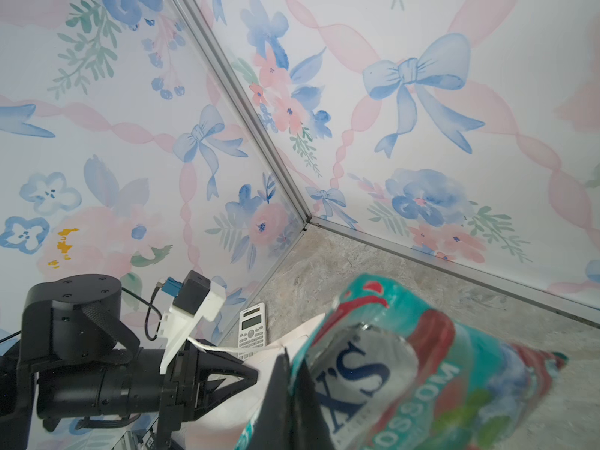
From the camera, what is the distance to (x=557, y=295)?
1.450 ft

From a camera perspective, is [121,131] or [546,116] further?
[121,131]

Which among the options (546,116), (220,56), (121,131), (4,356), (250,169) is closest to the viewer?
(4,356)

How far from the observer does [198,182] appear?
604mm

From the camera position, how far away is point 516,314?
440 millimetres

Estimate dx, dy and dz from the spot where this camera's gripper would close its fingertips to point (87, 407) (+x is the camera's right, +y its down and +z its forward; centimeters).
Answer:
(-19.9, 11.4, 14.0)

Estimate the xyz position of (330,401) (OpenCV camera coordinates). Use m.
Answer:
(0.008, 0.045, 0.070)

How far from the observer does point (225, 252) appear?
697mm

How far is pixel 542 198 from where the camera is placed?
35.6 centimetres

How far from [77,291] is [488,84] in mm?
486

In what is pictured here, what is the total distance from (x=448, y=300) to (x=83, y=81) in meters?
0.762

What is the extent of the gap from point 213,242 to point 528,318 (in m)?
0.660

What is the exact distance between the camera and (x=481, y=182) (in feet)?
1.297

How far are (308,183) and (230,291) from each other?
372 millimetres

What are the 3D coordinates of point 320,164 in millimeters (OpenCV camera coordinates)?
(47, -140, 625)

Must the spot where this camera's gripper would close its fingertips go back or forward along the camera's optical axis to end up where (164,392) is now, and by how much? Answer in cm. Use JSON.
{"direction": "forward", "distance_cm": 14.1}

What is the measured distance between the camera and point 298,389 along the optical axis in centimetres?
7.3

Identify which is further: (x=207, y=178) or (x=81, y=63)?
(x=207, y=178)

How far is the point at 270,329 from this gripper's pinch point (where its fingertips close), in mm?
572

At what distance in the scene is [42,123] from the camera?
400 millimetres

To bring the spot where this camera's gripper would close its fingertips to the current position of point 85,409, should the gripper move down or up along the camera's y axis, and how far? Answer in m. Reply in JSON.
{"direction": "down", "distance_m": 0.116}

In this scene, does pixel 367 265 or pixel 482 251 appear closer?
pixel 482 251

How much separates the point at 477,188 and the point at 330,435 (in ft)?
1.465

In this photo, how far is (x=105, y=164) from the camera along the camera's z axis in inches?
18.50

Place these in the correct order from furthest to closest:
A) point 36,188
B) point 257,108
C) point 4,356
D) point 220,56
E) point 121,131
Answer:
point 257,108, point 220,56, point 121,131, point 36,188, point 4,356

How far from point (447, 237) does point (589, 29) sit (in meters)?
0.344

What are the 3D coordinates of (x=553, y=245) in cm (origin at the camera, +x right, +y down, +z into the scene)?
(37.8, 2.8, 39.2)
